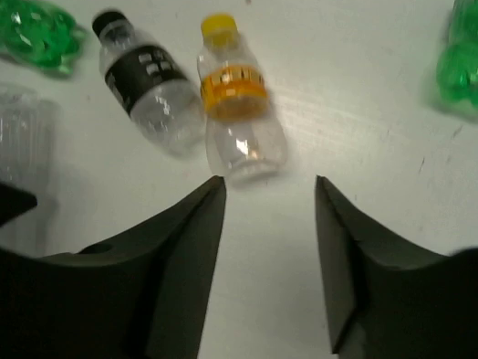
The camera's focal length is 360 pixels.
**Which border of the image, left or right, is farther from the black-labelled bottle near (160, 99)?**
right

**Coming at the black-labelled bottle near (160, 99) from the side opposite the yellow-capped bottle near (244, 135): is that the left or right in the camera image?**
left

